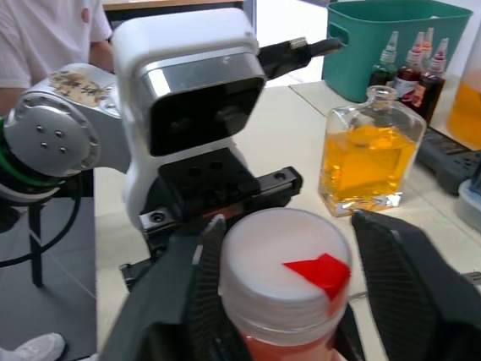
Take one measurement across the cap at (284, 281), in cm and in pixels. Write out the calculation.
Real size ≈ 4.3 cm
Endpoints: (280, 345), (289, 208)
Apparent size = √((289 - 280)² + (345 - 208)²) = 137 px
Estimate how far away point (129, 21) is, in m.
0.099
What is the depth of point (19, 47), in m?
0.778
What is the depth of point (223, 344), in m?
0.104
